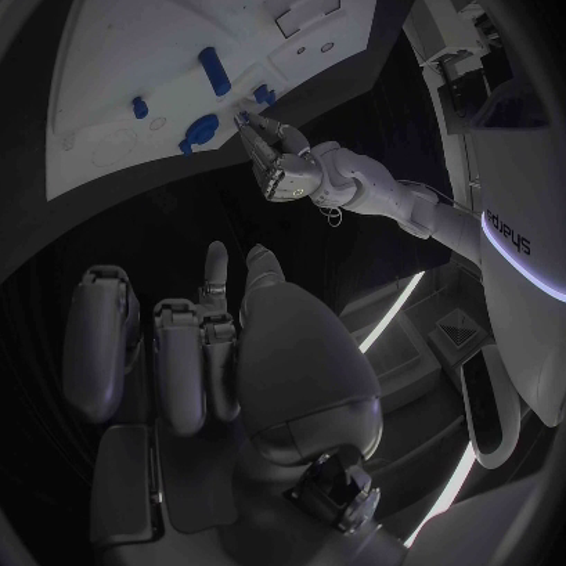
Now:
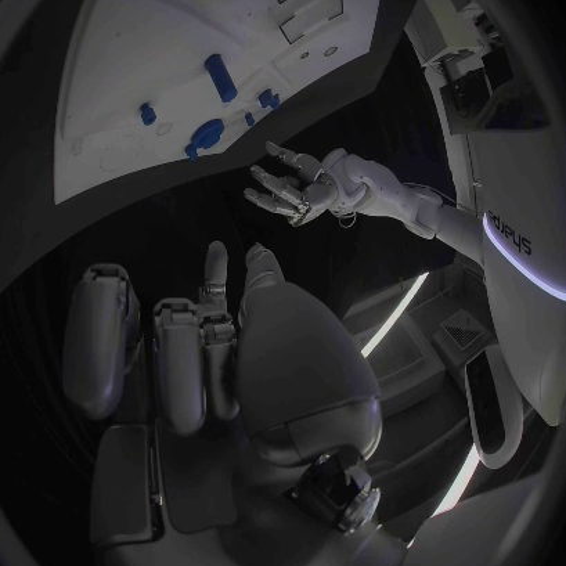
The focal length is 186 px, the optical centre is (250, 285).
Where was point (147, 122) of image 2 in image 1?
[139, 116]
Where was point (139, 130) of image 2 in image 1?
[131, 125]
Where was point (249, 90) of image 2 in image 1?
[244, 85]
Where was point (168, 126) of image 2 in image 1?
[161, 121]
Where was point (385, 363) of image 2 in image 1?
[381, 361]
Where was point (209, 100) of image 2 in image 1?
[203, 94]
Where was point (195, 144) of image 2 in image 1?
[190, 140]
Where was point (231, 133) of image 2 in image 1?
[226, 129]
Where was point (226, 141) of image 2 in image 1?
[221, 137]
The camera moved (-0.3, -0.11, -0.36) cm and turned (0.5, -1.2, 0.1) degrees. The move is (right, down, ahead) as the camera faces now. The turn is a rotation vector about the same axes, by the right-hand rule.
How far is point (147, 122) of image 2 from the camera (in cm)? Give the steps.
In image 1: (139, 116)
Lens distortion: too large to triangulate
Depth by eye ≈ 13.2 cm
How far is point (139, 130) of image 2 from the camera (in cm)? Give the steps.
In image 1: (131, 125)
Lens distortion: too large to triangulate
Depth by eye ≈ 16.7 cm
